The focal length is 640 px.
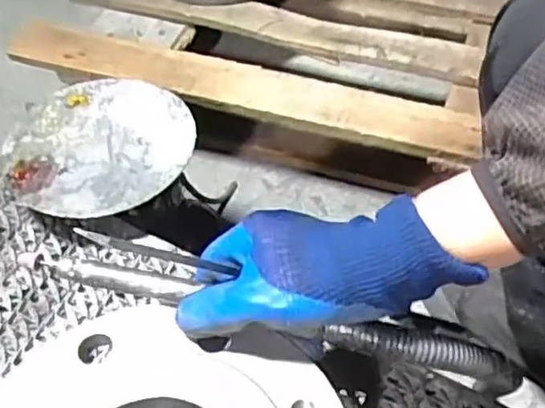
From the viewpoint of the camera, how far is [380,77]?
3.149 ft

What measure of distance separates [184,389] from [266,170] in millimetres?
533

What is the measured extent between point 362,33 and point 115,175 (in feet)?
1.42

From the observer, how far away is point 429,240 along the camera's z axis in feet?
1.02

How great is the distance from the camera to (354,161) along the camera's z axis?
2.687ft

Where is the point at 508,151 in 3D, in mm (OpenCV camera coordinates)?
(114, -25, 303)

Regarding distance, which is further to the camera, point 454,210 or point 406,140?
point 406,140

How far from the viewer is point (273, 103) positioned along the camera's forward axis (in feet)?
2.49

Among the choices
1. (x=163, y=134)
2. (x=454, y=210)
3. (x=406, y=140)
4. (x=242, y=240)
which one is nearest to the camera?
(x=454, y=210)

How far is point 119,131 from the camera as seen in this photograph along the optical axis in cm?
59.2

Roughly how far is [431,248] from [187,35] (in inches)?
25.27

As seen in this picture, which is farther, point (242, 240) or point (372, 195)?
point (372, 195)

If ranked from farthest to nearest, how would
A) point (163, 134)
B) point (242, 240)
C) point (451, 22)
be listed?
point (451, 22), point (163, 134), point (242, 240)

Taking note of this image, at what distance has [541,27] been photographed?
14.67 inches

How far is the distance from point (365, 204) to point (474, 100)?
192mm

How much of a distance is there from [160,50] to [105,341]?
489 mm

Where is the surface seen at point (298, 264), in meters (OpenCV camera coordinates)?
(0.014, 0.032, 0.334)

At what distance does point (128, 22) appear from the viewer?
2.915ft

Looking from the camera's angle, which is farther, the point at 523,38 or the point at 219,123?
the point at 219,123

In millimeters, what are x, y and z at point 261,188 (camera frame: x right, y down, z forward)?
(-14, -20, 851)

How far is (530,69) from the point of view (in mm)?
319

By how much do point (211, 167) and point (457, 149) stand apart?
1.084 ft

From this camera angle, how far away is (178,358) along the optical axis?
1.212 ft
